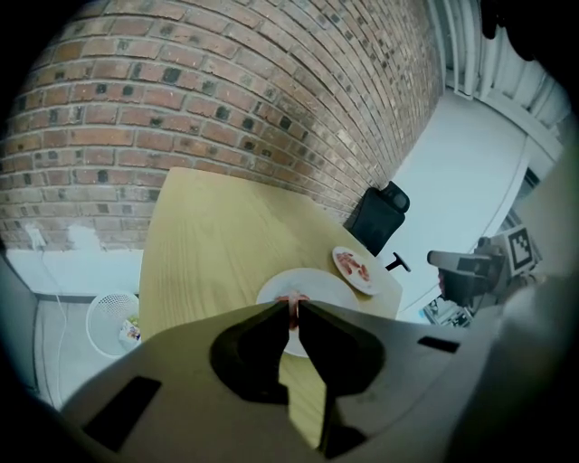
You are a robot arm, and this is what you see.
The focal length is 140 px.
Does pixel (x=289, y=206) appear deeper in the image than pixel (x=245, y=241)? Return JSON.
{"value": true}
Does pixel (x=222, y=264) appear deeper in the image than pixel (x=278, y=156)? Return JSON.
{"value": false}
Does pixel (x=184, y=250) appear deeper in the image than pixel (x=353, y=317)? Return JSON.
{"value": true}
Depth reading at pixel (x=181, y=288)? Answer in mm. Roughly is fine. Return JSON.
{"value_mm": 120}
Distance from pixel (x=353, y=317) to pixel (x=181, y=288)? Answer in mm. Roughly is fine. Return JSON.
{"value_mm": 166}
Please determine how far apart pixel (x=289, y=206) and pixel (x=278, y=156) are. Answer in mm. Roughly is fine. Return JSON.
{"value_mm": 215}
